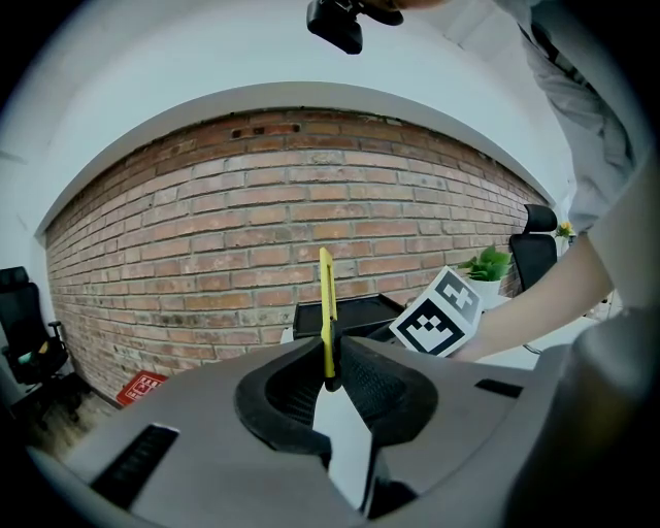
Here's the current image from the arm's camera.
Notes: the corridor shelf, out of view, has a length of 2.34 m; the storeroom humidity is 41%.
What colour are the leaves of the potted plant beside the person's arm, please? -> The leaves are green.
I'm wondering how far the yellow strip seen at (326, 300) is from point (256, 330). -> 42.6 centimetres.
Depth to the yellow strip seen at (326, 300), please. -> 11.2 centimetres.
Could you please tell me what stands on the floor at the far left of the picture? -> It is a black office chair.
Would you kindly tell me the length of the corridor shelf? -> The corridor shelf is 2.34 m long.
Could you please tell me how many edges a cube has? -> A cube has twelve edges.
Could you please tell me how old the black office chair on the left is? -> Sorry, the photo can't show that.
